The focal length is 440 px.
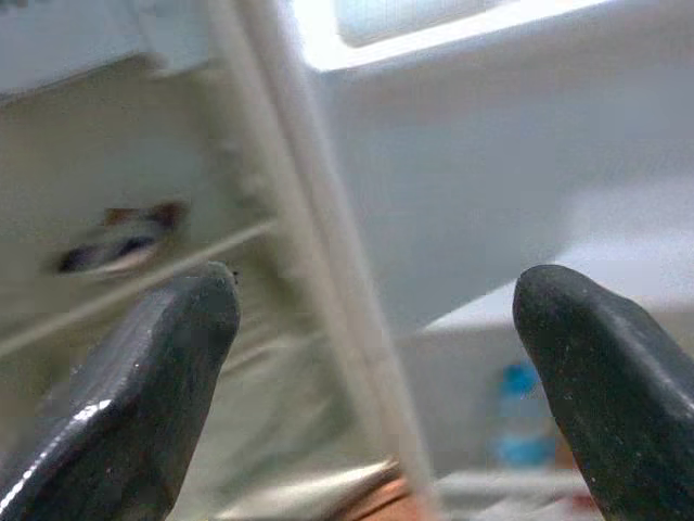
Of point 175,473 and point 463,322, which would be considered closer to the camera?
point 175,473

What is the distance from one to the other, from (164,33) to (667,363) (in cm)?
46.4

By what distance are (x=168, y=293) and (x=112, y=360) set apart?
0.63 inches

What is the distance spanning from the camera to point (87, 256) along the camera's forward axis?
506 millimetres

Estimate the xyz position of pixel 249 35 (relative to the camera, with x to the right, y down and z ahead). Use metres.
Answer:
(-0.089, -0.197, 0.392)

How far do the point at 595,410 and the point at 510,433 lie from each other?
1.558 ft

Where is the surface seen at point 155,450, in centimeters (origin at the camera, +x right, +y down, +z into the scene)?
(-2.9, 2.9, 6.4)

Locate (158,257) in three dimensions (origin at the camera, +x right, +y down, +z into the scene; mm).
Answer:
(-221, 2, 508)

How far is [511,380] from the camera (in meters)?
0.459

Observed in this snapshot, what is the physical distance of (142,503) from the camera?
0.064 meters

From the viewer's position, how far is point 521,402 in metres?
0.467

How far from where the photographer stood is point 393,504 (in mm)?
686

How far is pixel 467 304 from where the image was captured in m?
0.372

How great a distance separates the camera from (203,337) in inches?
3.13

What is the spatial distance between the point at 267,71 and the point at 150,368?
0.384m

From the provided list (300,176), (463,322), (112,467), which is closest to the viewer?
(112,467)

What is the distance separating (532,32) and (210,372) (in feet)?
0.920

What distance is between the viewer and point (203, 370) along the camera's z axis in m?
0.081

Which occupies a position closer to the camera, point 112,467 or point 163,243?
point 112,467

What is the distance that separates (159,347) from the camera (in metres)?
0.065

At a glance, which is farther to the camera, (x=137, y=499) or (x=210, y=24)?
(x=210, y=24)

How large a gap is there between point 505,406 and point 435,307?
0.168 meters

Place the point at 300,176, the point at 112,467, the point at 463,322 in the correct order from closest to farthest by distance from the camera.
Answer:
the point at 112,467, the point at 463,322, the point at 300,176
